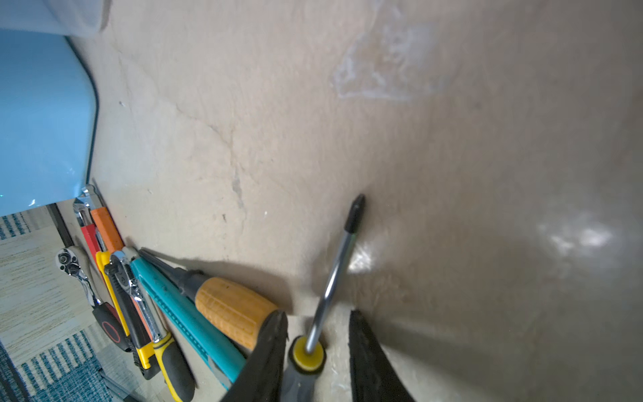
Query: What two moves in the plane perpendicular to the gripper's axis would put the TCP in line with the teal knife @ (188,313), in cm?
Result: Left 9.0 cm; down 5.3 cm
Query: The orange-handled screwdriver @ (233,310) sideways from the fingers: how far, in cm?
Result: Left 4.0 cm
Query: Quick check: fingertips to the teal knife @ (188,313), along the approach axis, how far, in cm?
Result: Around 4.8 cm
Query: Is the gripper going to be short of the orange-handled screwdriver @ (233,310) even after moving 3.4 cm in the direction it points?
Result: Nope
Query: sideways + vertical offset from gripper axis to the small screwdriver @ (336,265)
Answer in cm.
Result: Right 0.8 cm; up 2.5 cm
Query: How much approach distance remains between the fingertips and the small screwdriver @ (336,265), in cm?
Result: Around 0.8 cm
